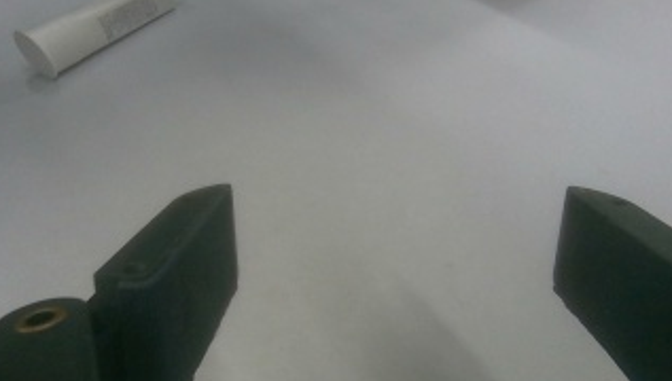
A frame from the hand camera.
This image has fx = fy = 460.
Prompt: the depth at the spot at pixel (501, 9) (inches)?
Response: 10.4

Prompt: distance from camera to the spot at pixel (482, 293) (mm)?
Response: 148

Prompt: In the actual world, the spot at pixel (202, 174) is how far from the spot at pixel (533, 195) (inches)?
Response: 5.2

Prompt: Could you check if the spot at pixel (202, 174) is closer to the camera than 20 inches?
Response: Yes.

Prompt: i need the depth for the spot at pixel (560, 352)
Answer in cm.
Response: 13.4

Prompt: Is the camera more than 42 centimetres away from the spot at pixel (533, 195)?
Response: No.

